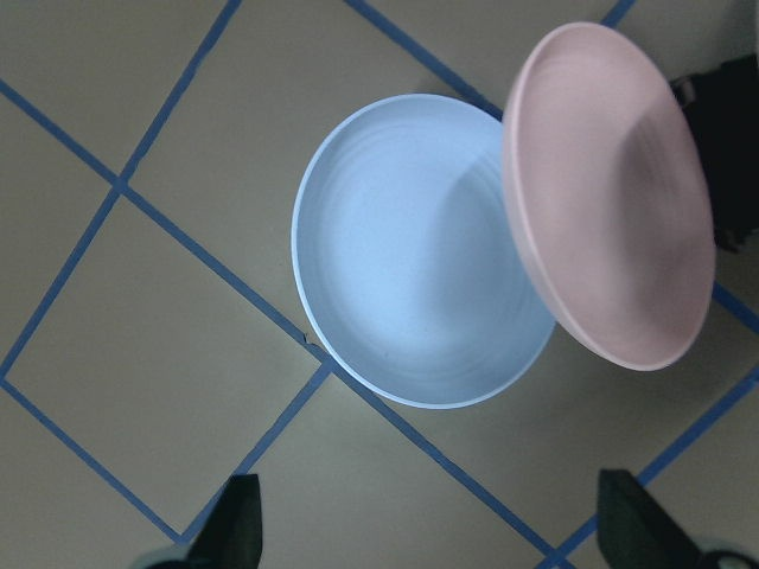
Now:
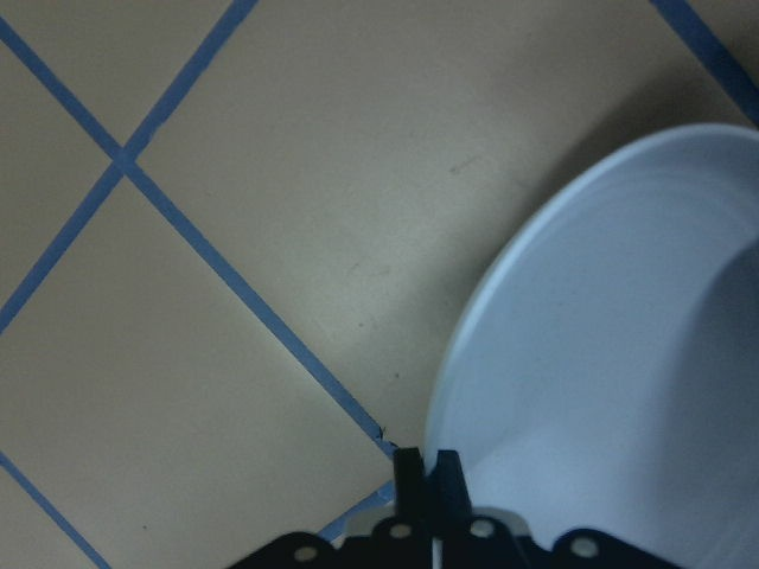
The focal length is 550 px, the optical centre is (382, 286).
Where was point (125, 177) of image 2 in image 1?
[121, 196]
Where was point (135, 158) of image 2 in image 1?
[128, 182]
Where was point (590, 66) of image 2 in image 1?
[384, 87]
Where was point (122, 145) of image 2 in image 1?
[118, 175]
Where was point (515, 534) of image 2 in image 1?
on the gripper
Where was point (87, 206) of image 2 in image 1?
[98, 219]
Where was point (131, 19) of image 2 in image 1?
[119, 98]
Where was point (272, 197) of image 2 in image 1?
[216, 192]
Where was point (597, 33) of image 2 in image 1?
[384, 68]
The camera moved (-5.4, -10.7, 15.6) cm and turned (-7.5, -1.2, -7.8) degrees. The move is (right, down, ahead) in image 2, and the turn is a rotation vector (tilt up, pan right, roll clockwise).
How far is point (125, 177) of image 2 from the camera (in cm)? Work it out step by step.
Same point in image 1: (121, 196)
Lens distortion: small
Corrected for the turn = (121, 196) rotated by (7.5, 1.2, 7.8) degrees = (146, 86)
Parallax in y = 86 - 177 = -91 px
Pixels from centre = 86 - 286 = -200 px
Depth = (focal length * move down - pixels from centre * move ahead) / parallax = (550 * (-10.7) - (-200) * 15.6) / (-91) = (-5885 - (-3120)) / (-91) = -2765 / (-91) = 30.4 cm
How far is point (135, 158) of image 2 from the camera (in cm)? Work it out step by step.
Same point in image 1: (128, 182)
Lens distortion: small
Corrected for the turn = (128, 182) rotated by (7.5, 1.2, 7.8) degrees = (154, 72)
Parallax in y = 72 - 158 = -86 px
Pixels from centre = 72 - 286 = -214 px
Depth = (focal length * move down - pixels from centre * move ahead) / parallax = (550 * (-10.7) - (-214) * 15.6) / (-86) = (-5885 - (-3338.4)) / (-86) = -2546.6 / (-86) = 29.6 cm
